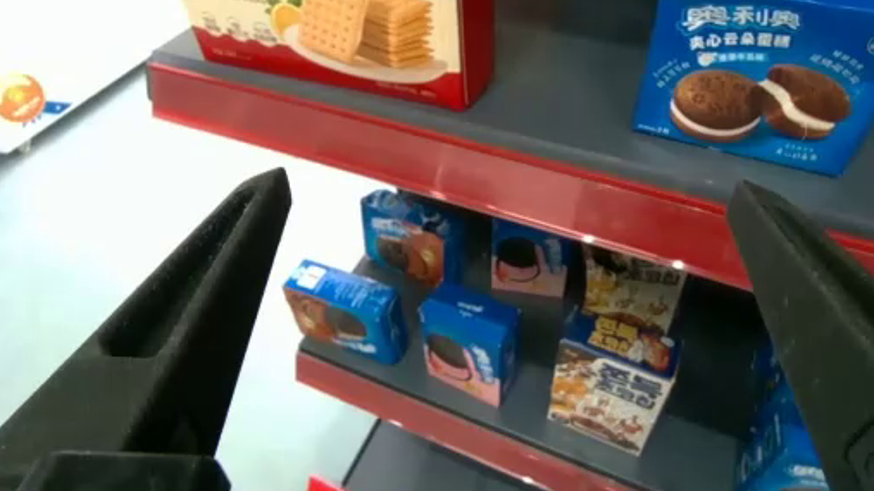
Measured along its longest side, the blue box at (347,307) is about 15.2 cm.
The camera is separated from the blue box at (347,307) by 64.3 cm.
